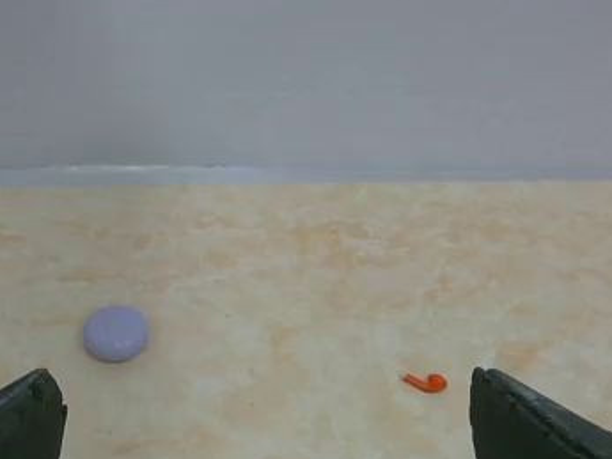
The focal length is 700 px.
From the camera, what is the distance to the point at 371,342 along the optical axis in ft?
1.847

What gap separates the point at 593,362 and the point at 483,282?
4.57 inches

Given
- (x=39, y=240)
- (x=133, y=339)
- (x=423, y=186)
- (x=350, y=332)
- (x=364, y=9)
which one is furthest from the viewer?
(x=423, y=186)

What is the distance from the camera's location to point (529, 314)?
61.7 centimetres

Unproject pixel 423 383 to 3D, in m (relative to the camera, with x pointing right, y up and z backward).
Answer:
(0.090, -0.119, -0.531)

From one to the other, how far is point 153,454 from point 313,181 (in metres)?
0.365

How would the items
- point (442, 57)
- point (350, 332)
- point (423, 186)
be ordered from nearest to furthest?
1. point (350, 332)
2. point (442, 57)
3. point (423, 186)

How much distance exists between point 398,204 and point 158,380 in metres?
0.329

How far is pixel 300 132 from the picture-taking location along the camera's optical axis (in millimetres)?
714

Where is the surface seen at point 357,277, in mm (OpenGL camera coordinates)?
(45, -44, -626)

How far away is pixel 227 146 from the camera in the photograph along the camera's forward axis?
0.709 meters

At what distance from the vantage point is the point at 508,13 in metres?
0.676

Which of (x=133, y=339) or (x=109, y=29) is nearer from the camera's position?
(x=133, y=339)

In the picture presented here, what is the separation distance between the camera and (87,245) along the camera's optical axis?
24.03 inches

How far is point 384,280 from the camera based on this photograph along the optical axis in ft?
2.054

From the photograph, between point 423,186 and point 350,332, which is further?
point 423,186

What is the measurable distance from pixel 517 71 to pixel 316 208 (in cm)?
24.1

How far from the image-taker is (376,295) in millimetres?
610

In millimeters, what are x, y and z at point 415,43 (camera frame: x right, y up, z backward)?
(102, 173, -677)

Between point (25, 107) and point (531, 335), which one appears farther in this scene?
point (25, 107)

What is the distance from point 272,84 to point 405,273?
22.0 cm

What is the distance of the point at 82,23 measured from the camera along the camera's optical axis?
0.605 m

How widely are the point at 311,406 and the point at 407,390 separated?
78mm
